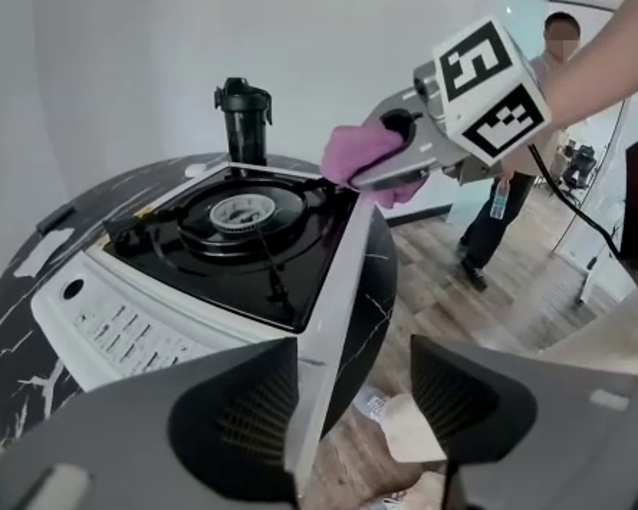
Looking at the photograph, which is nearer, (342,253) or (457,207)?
(342,253)

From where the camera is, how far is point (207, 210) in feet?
0.733

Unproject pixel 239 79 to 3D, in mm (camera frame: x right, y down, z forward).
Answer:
(-150, -297, 304)

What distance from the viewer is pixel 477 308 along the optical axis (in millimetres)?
1075

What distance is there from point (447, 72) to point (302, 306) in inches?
7.59

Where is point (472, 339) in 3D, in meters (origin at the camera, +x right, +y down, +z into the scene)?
(0.783, 0.471, 0.942)

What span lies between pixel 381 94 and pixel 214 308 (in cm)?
120.3

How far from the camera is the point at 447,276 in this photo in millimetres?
1259

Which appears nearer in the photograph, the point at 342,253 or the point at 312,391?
the point at 312,391

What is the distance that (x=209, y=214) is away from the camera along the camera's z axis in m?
0.218

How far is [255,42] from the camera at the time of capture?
611mm

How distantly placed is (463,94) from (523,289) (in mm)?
1755

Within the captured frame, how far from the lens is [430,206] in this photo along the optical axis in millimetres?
1642

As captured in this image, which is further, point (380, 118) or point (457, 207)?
point (457, 207)

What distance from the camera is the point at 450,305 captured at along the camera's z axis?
110.6cm

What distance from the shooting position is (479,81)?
85mm

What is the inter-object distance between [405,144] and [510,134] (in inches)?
3.57

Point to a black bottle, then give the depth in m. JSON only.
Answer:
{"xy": [242, 121], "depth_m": 0.342}
